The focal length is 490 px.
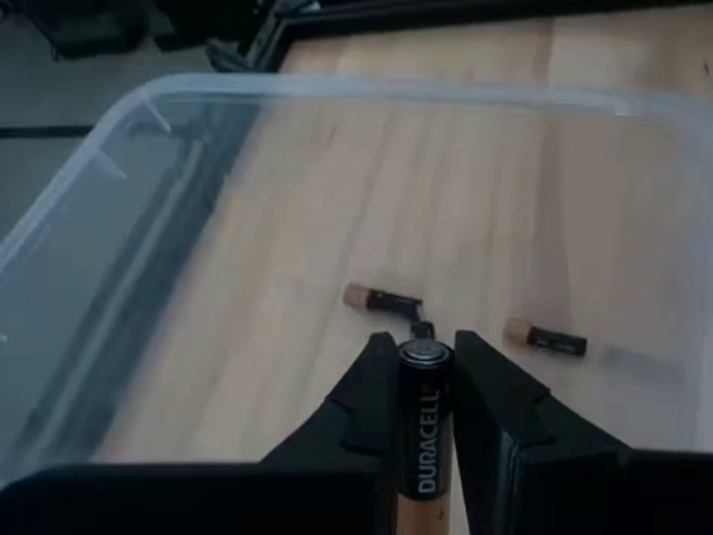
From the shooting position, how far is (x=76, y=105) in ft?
7.459

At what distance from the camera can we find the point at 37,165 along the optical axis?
2112mm

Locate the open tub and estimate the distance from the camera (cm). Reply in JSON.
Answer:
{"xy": [32, 241], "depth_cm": 20.9}

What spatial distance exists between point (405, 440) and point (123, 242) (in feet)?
0.700

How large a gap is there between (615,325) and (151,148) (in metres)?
0.261

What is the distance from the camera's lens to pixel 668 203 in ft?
0.949

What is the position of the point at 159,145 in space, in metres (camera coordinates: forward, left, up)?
(0.250, 0.100, 0.062)

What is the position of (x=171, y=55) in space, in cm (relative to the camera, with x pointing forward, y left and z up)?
(226.8, 85.2, 97.8)

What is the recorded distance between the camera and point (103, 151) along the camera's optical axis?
0.229 meters

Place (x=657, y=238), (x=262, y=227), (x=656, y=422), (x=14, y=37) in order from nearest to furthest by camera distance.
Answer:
(x=656, y=422)
(x=657, y=238)
(x=262, y=227)
(x=14, y=37)

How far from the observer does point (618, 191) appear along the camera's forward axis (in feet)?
0.996

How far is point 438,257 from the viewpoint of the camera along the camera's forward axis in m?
0.315

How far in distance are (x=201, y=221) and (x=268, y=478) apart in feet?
1.244

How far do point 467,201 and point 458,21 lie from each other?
20.1 centimetres

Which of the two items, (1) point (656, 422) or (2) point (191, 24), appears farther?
(2) point (191, 24)

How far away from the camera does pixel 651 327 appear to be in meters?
0.255

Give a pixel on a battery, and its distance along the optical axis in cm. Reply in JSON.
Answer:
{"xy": [419, 437], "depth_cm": 9.5}

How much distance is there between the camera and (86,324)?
26.3cm

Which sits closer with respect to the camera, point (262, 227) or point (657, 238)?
point (657, 238)
